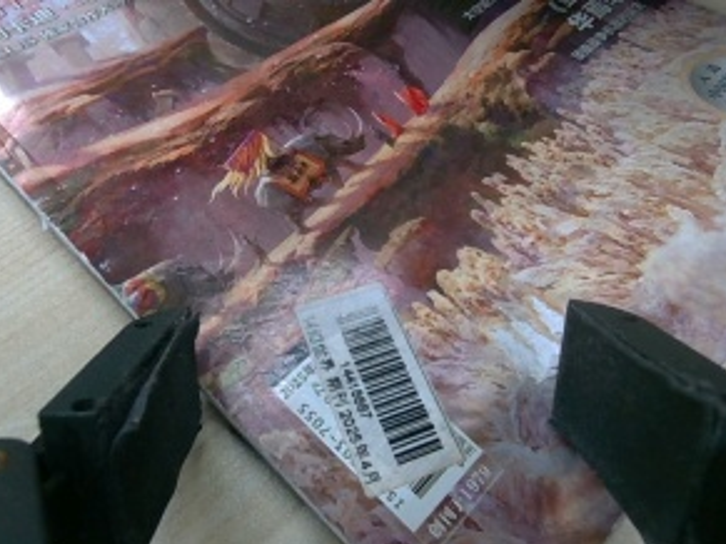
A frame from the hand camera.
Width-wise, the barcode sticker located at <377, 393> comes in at 2 centimeters.
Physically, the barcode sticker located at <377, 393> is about 4 centimeters in length.
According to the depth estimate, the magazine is 13 centimeters from the camera.
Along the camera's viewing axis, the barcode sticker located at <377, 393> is 10 centimeters out.
